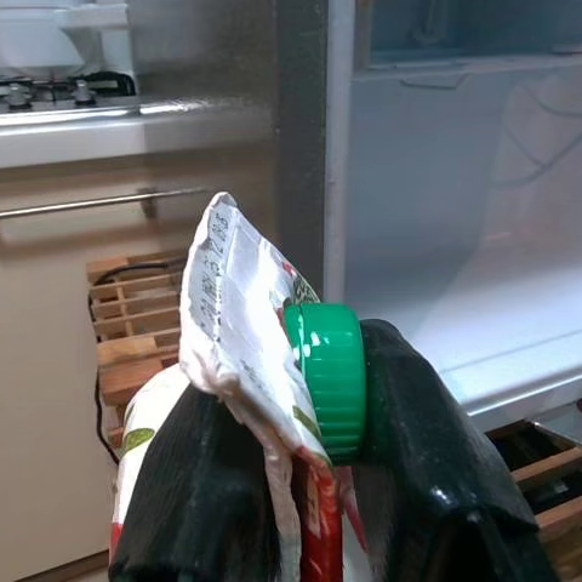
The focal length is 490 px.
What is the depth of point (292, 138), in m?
0.18
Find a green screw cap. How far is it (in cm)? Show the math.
Pixel: (324, 330)
Edges: (315, 304), (360, 446)
Apparent size = sqrt((360 - 315)^2 + (446 - 304)^2) = 149 px
Physical size ≈ 2.4 cm
Distance = focal length * physical size / apparent size = 490 * 2.4 / 149 = 7.9 cm
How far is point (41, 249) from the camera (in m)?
0.60
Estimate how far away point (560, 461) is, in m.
0.31
